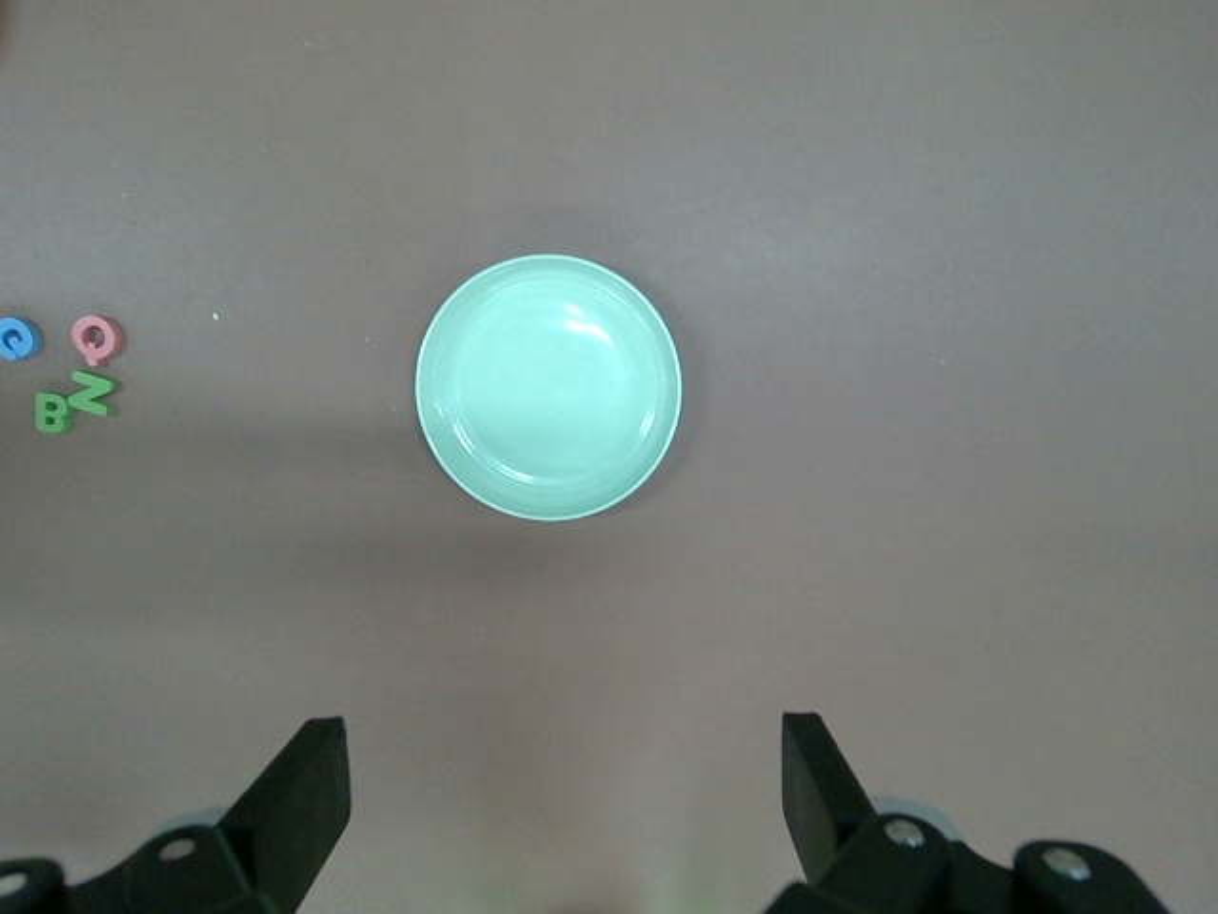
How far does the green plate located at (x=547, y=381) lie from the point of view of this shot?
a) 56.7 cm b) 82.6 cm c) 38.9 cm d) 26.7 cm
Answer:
a
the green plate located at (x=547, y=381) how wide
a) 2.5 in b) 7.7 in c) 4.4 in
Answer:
b
